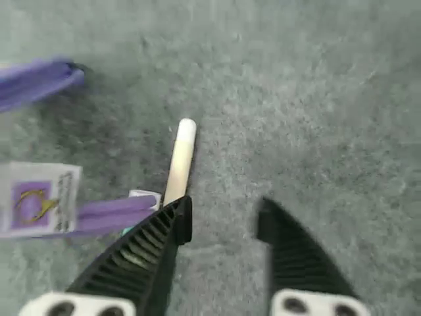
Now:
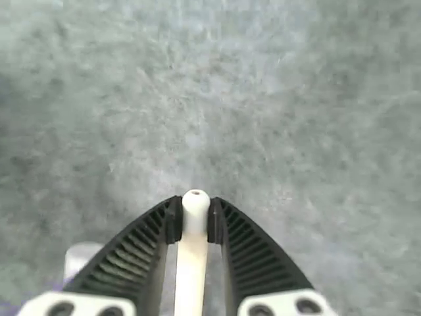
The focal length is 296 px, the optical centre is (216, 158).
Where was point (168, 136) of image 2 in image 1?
[212, 109]
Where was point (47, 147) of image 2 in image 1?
[124, 120]
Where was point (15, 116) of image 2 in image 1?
[104, 99]
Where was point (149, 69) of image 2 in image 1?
[201, 64]
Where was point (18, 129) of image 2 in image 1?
[105, 108]
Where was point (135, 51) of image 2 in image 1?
[192, 52]
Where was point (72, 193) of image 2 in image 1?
[139, 153]
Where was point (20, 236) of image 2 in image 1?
[95, 187]
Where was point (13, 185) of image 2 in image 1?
[96, 148]
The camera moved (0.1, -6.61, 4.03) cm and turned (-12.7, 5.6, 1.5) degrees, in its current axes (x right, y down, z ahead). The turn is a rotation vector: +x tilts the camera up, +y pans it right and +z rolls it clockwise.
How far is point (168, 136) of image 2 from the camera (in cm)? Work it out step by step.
Same point in image 1: (212, 109)
Lens distortion: small
With the camera's turn undone = (212, 109) rotated by (12.7, -5.6, -1.5) degrees = (179, 38)
Disparity in y = 38 − 136 = -98 px
Pixels from centre = 38 − 158 = -120 px
Depth = (focal length × move down − pixels from centre × move ahead) / disparity = (296 × (-6.61) − (-120) × 4.03) / (-98) = (-1956.56 − (-483.6)) / (-98) = -1472.96 / (-98) = 15.0 cm
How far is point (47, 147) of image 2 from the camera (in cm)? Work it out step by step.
Same point in image 1: (124, 120)
Lens distortion: small
With the camera's turn undone = (124, 120) rotated by (12.7, -5.6, -1.5) degrees = (83, 50)
Disparity in y = 50 − 147 = -97 px
Pixels from centre = 50 − 158 = -108 px
Depth = (focal length × move down − pixels from centre × move ahead) / disparity = (296 × (-6.61) − (-108) × 4.03) / (-97) = (-1956.56 − (-435.24)) / (-97) = -1521.32 / (-97) = 15.7 cm
